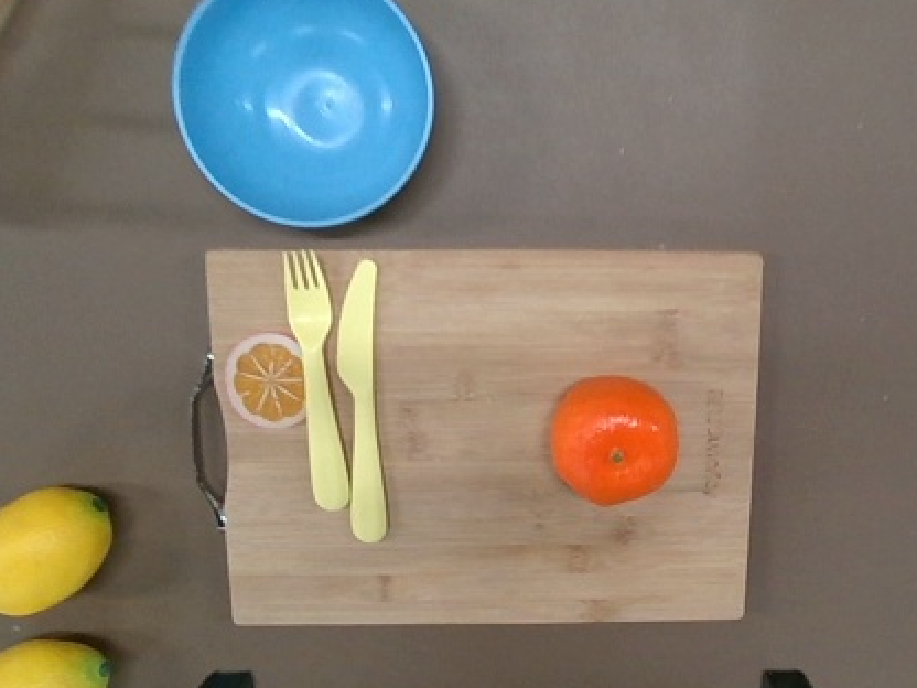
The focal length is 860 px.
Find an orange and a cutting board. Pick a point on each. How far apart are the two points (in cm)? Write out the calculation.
Orange: pixel (613, 435), depth: about 47.4 cm
Cutting board: pixel (486, 334), depth: about 51.6 cm
Gap in the image plane: about 9.4 cm
Depth gap = 51.6 - 47.4 = 4.2 cm
Straight-line distance = sqrt(gap in the image plane^2 + depth gap^2) = sqrt(9.4^2 + 4.2^2) = 10.3 cm
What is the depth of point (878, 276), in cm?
53.5
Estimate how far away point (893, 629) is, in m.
0.58
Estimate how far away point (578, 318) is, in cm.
51.7
